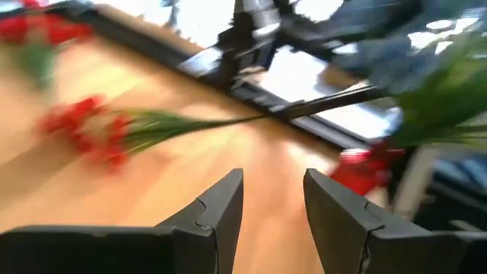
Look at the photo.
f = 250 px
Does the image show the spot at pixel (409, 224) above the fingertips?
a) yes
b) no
b
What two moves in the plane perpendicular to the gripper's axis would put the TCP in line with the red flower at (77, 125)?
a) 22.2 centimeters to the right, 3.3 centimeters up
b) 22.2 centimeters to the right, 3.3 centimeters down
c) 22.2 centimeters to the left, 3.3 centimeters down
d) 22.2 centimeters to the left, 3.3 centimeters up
c
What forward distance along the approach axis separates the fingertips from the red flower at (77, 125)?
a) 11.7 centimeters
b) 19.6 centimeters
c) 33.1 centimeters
b
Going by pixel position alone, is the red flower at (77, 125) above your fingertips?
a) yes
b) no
a
